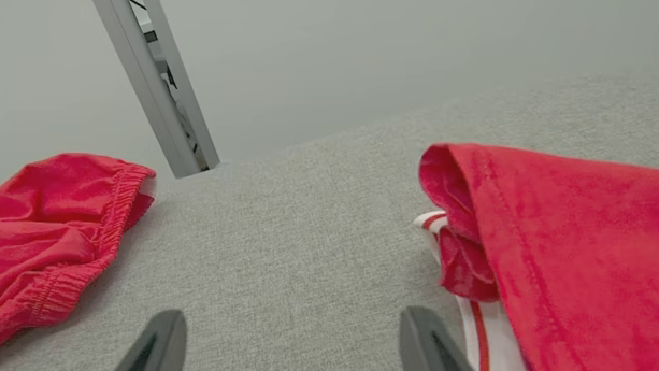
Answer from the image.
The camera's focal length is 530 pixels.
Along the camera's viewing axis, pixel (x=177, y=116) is 27.0in out.
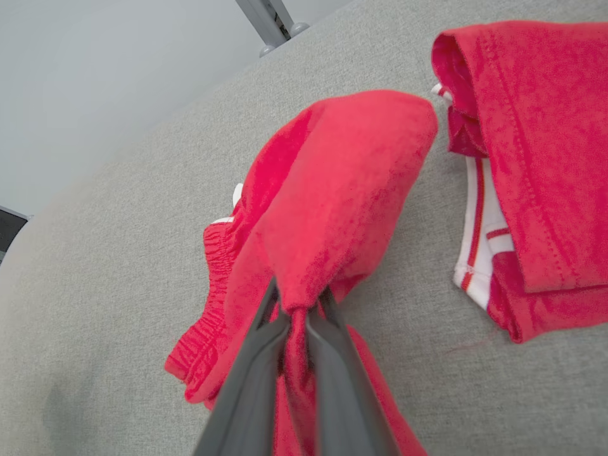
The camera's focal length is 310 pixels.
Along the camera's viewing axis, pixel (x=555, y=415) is 4.6in out.
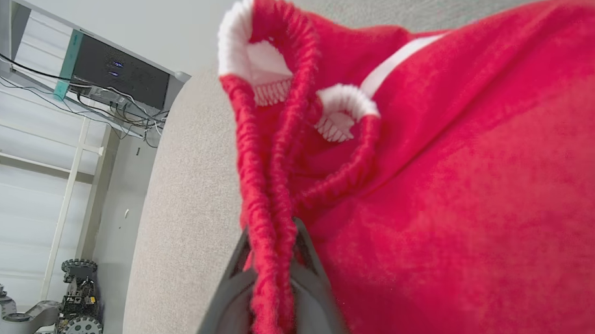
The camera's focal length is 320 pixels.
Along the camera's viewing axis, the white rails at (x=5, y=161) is 73.1in out.
